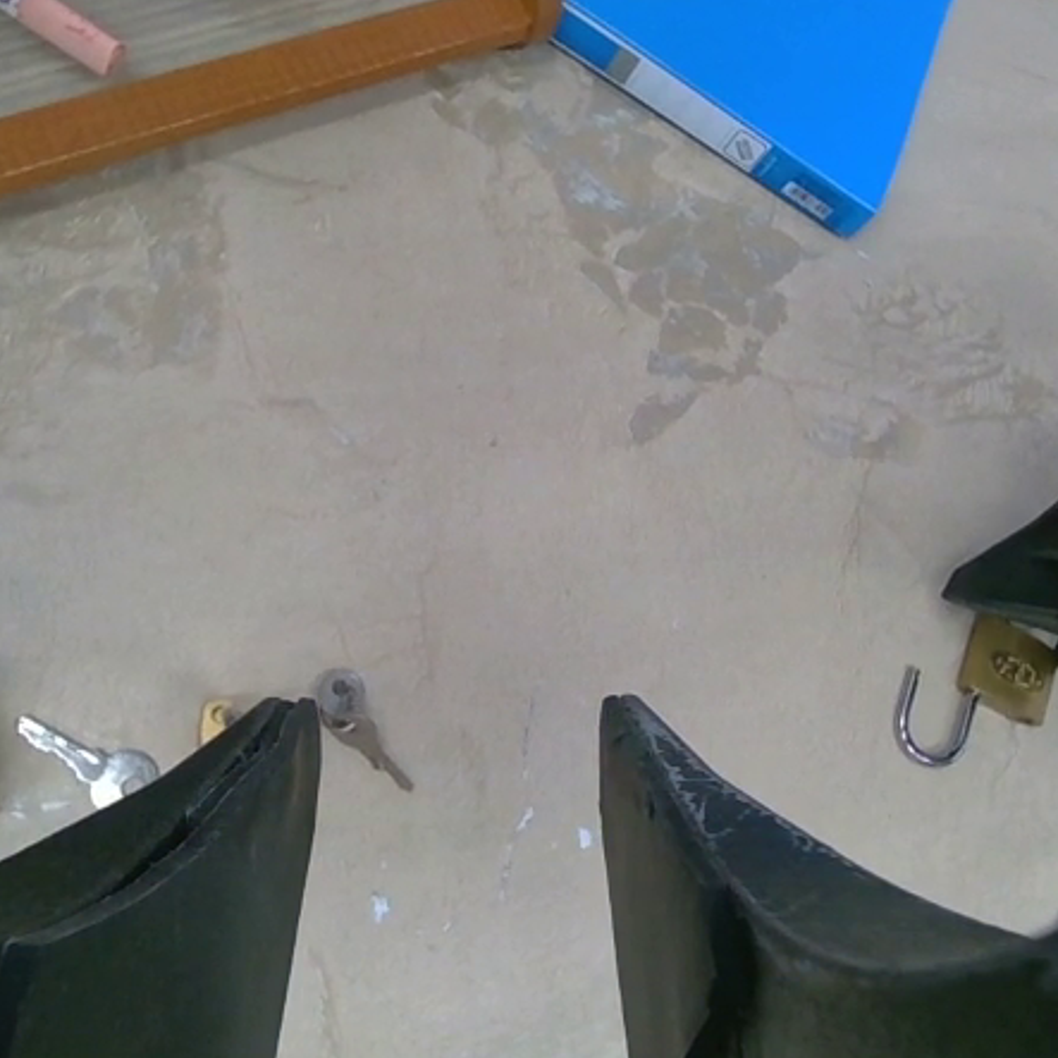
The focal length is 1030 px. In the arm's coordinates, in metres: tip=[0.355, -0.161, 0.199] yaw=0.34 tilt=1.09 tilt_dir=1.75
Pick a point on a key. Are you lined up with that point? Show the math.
Key: at (342, 691)
Where the gripper would land if lowered straight down: (297, 760)
Error right in the picture ~ 0.013 m
Error up in the picture ~ 0.022 m
Picture right, in the arm's axes = (cos(yaw), sin(yaw)) = (cos(0.34), sin(0.34)) = (0.943, 0.333)
Picture up, in the arm's axes = (-sin(yaw), cos(yaw)) = (-0.333, 0.943)
Move = error right * picture right + error up * picture up = 0.013 * (0.943, 0.333) + 0.022 * (-0.333, 0.943) = (0.005, 0.025) m
Target = tip + move = (0.355, -0.161) + (0.005, 0.025) = (0.360, -0.136) m
Length of the move = sqrt(0.005**2 + 0.025**2) = 0.025 m
Lined up (within 0.02 m)? 0.025 >= 0.02, so no
